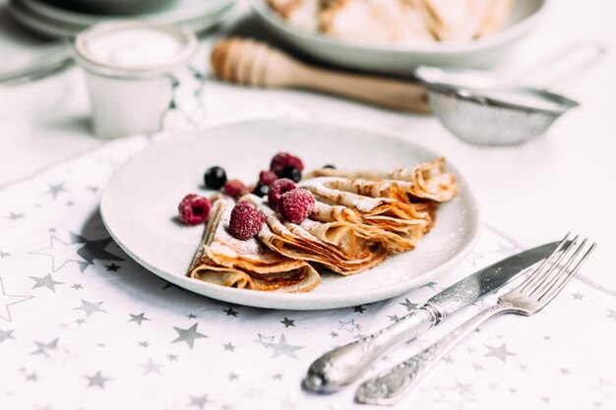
Along the viewing direction, how far away is the silver fork?
1: 95.1 cm 2: 37.4 cm 3: 59.6 cm
-> 3
